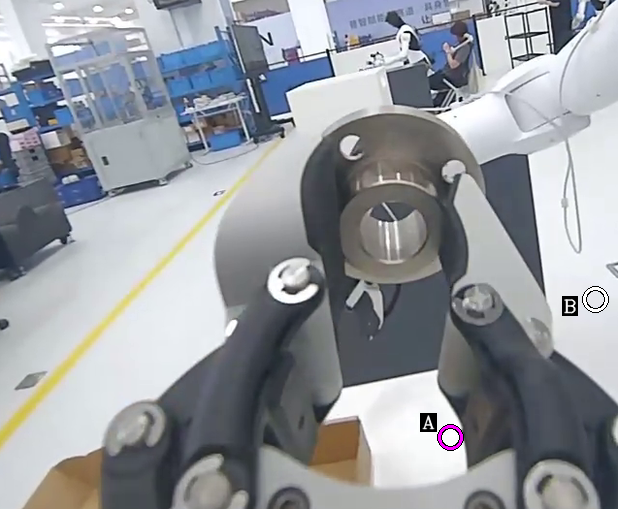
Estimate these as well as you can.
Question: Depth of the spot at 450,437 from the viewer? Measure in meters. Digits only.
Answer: 0.63

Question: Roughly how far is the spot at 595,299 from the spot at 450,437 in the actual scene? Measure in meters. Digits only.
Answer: 1.57

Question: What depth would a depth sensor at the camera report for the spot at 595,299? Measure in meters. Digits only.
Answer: 1.82

